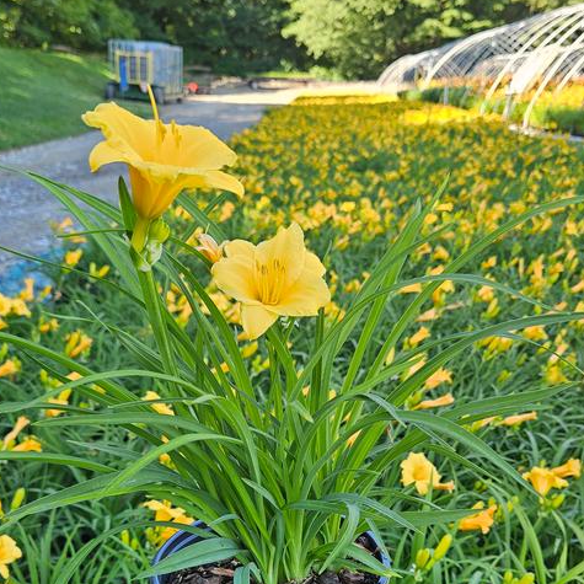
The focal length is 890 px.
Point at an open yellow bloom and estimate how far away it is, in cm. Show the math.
Position in the image: (159, 160)
Edge pixels: (82, 118), (242, 193)
Span in the image = √((242 − 82)² + (193 − 118)²) = 177 px
Physical span ≈ 11.9 cm
Depth = focal length × physical span / span in the image = 890 × 11.9 / 177 = 59.8 cm
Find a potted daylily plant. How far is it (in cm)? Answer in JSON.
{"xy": [258, 454], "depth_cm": 74.2}
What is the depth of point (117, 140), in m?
0.575
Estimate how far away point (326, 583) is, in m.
0.809
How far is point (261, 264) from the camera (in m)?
0.668
